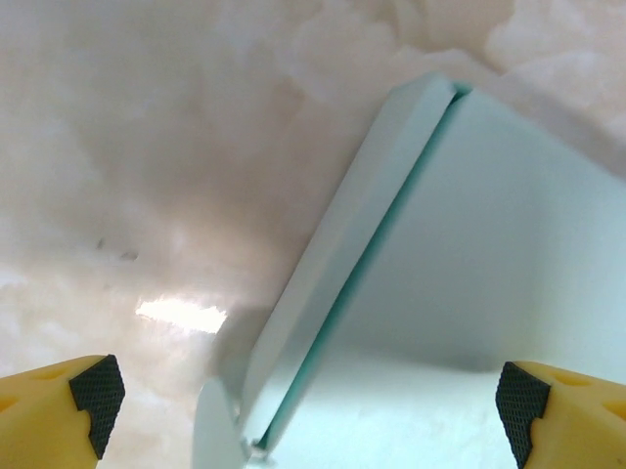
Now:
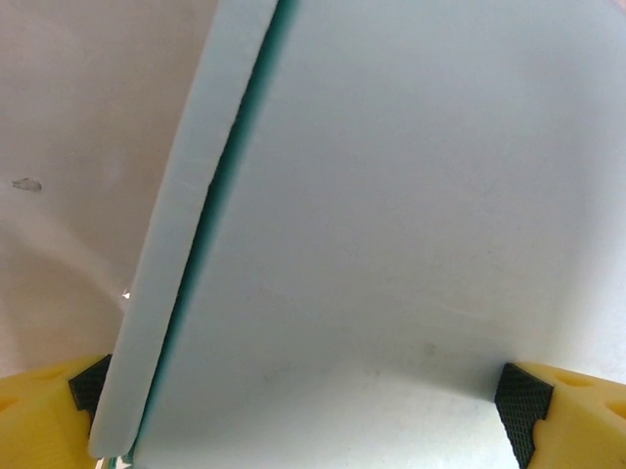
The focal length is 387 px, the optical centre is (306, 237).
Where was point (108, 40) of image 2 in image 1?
[166, 157]
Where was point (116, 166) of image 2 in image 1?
[181, 235]
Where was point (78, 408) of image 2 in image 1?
on the gripper
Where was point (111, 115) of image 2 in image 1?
[174, 203]
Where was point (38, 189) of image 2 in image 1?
[134, 258]
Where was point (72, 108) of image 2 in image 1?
[150, 203]
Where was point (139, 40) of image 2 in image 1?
[185, 152]
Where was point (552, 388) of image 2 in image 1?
on the gripper
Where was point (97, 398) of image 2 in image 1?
on the gripper
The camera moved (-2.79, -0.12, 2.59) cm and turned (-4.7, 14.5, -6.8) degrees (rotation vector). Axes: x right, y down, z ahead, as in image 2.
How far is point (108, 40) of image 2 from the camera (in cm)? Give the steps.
In image 1: (166, 157)
Lens distortion: small
Without the rotation = (166, 157) rotated by (4.7, -14.5, 6.8) degrees = (51, 84)
Shift in x = 51 - 108 = -57 px
Pixels from centre = 51 - 306 = -255 px
Depth = (focal length × move right - pixels from centre × move ahead) / shift = (387 × (-2.79) - (-255) × 2.59) / (-57) = (-1079.73 - (-660.45)) / (-57) = -419.28 / (-57) = 7.4 cm
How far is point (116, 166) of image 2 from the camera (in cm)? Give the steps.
In image 1: (181, 235)
Lens distortion: small
Without the rotation = (181, 235) rotated by (4.7, -14.5, 6.8) degrees = (63, 178)
Shift in x = 63 - 116 = -53 px
Pixels from centre = 63 - 306 = -243 px
Depth = (focal length × move right - pixels from centre × move ahead) / shift = (387 × (-2.79) - (-243) × 2.59) / (-53) = (-1079.73 - (-629.37)) / (-53) = -450.36 / (-53) = 8.5 cm
